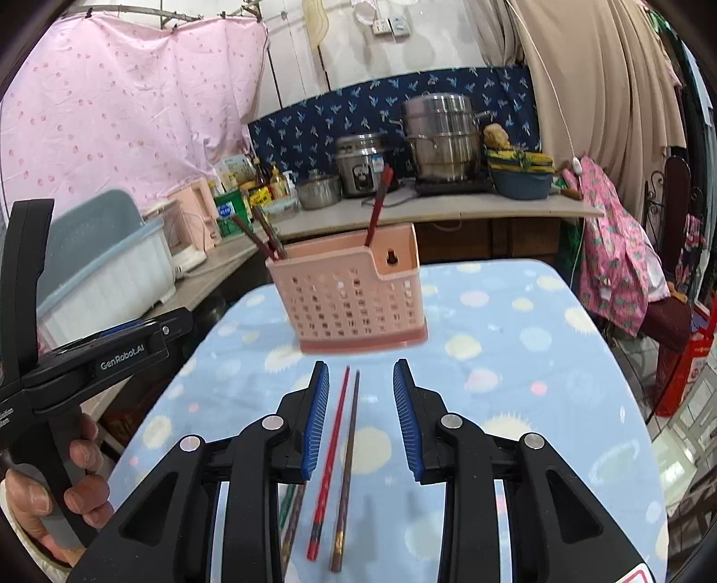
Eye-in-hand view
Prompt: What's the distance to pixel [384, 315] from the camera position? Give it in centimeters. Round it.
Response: 35 centimeters

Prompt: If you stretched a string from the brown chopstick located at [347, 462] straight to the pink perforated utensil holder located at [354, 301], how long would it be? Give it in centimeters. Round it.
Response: 19 centimeters

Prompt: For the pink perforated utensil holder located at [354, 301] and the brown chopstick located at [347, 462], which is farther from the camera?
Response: the pink perforated utensil holder

